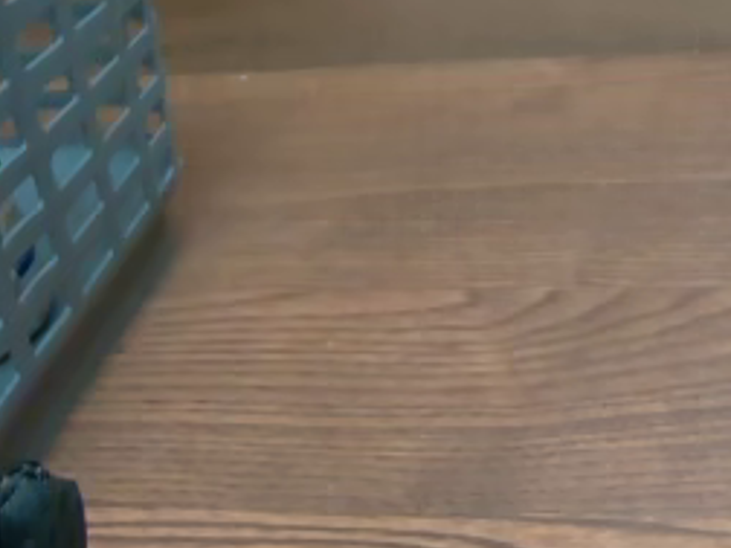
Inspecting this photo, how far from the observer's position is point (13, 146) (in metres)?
0.335

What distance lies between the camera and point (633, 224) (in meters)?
0.430

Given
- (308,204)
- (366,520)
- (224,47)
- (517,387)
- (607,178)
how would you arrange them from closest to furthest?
(366,520) < (517,387) < (607,178) < (308,204) < (224,47)

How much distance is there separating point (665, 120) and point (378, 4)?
0.748 ft

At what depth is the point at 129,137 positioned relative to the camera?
1.320ft

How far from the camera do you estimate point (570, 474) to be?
318mm

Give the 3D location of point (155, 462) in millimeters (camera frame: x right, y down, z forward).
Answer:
(-73, 67, 362)

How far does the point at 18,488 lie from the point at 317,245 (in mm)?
370

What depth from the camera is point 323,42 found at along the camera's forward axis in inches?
26.23

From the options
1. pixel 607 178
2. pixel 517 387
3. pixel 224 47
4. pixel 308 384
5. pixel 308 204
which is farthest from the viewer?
pixel 224 47

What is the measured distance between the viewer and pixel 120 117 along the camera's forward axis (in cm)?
39.4

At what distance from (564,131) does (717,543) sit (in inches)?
11.17

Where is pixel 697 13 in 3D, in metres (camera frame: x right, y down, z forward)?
(0.215, -0.169, 0.577)

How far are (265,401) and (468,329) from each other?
85 mm

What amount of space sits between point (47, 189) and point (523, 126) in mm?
280

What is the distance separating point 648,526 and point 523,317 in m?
0.116

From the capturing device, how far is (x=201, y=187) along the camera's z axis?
0.535m

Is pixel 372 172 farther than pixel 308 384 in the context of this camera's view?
Yes

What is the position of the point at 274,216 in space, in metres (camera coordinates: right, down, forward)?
(-0.045, -0.031, 0.497)

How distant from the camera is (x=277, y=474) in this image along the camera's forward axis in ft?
1.134

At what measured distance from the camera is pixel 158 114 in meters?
0.438

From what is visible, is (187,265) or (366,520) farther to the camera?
(187,265)
